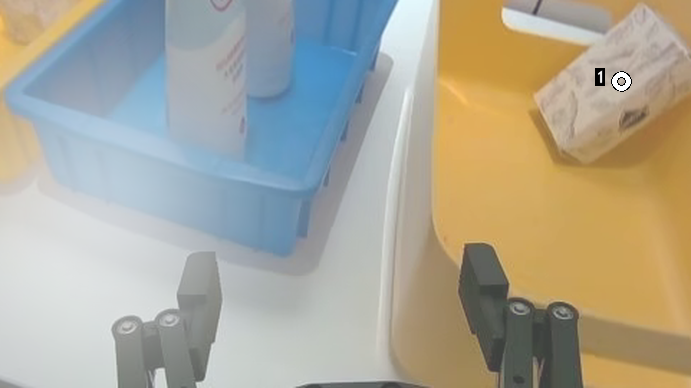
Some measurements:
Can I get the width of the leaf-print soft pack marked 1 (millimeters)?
68 mm.
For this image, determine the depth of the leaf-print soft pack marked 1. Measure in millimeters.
383 mm.
